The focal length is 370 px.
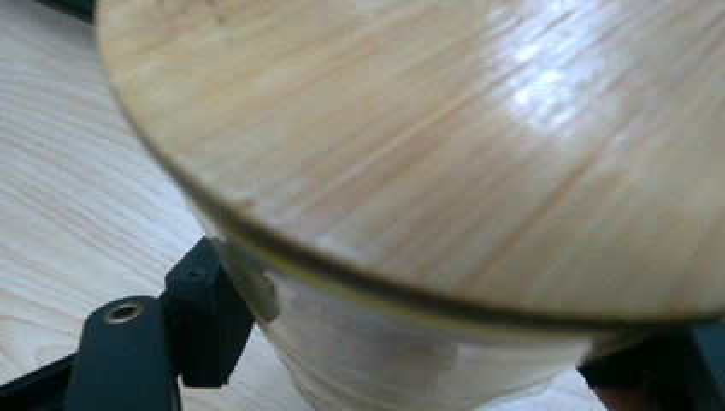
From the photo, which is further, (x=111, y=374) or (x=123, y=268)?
(x=123, y=268)

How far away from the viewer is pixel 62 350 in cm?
15.8

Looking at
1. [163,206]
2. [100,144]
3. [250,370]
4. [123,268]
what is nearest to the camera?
[250,370]

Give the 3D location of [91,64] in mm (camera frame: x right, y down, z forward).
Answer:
(-190, -99, 259)

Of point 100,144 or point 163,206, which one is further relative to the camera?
point 100,144

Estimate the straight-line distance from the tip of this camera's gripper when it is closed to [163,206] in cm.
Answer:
14.5

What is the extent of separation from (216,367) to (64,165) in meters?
0.20

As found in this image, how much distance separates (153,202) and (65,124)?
90 millimetres

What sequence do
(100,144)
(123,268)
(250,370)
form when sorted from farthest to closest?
(100,144), (123,268), (250,370)

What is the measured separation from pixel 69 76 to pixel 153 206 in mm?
134

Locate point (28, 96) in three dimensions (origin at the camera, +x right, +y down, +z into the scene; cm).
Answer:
(-21.5, -7.0, 23.8)

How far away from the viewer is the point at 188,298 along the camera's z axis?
0.07m

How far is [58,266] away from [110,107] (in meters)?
0.11

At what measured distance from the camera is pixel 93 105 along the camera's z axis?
23.7cm

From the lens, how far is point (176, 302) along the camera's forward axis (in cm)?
7.3

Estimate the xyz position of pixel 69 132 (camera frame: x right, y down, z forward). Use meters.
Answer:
(-0.178, -0.044, 0.224)

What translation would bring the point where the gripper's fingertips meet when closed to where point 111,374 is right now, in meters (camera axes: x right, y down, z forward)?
(-0.046, 0.019, -0.058)

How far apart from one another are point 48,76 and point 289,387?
0.26m

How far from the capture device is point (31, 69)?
0.25 m

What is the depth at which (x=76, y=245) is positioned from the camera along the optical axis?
184 mm

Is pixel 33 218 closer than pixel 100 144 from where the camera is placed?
Yes

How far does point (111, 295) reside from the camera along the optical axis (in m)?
0.17

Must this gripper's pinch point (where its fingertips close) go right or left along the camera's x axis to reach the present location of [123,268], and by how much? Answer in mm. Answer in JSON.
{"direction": "left", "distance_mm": 124}

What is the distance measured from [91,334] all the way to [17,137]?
0.23 meters

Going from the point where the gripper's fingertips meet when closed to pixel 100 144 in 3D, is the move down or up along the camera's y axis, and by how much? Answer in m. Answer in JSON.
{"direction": "up", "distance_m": 0.043}

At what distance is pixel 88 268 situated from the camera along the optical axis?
178mm

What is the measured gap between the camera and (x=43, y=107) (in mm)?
234
